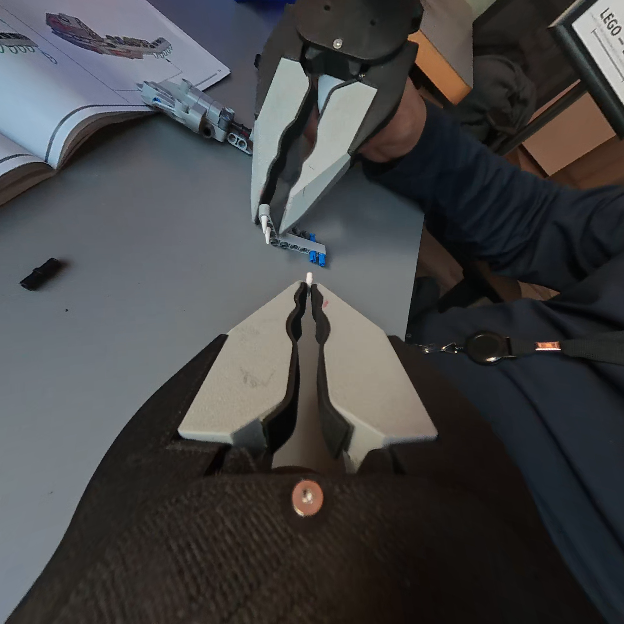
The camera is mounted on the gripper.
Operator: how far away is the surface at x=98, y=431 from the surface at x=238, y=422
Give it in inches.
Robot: approximately 3.3 in
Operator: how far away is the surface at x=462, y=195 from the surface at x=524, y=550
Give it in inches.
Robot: approximately 13.7 in
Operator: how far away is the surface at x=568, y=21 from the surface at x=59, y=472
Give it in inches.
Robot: approximately 33.4 in
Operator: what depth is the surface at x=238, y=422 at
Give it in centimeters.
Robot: approximately 6.7 cm
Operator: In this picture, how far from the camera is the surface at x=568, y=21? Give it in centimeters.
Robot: approximately 45.8 cm
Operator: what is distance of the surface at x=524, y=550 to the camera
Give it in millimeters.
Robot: approximately 47 mm
